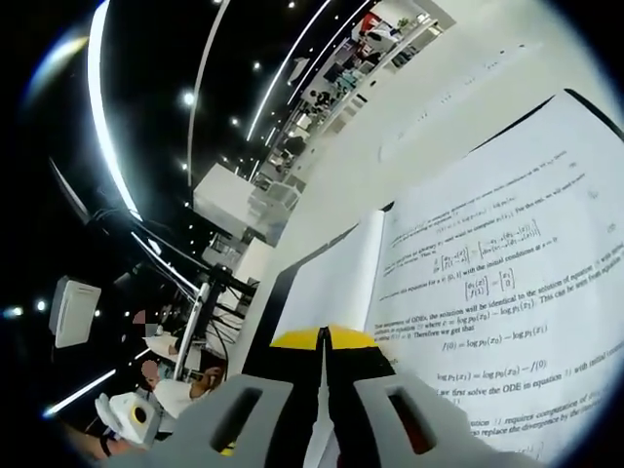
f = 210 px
The actual distance between pixel (183, 102) and pixel (216, 242) is close to 3.5 metres.
Depth-wise, of pixel (183, 102) and pixel (458, 209), the nearer is pixel (458, 209).
The segment joining pixel (277, 188) and pixel (365, 163) has a length of 3.0 metres.
The vector from pixel (177, 109) to pixel (176, 125) has a length of 0.3 metres.
Along the camera's viewing axis, pixel (365, 163) is 0.3 metres out.
Pixel (277, 188) appears at a camera distance of 3.2 metres.
In camera coordinates, pixel (216, 242) has a depth of 4.8 metres.
